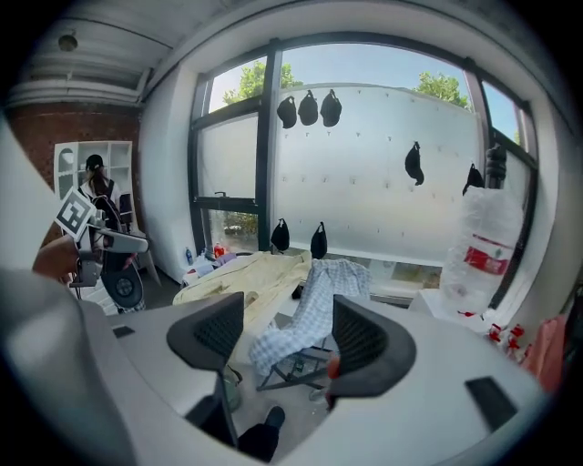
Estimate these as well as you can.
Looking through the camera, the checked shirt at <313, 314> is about 37 cm away.
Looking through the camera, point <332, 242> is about 100 cm away.
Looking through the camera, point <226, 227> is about 135 cm away.
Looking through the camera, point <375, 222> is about 85 cm away.
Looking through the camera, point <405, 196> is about 73 cm away.
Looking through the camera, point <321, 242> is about 98 cm away.
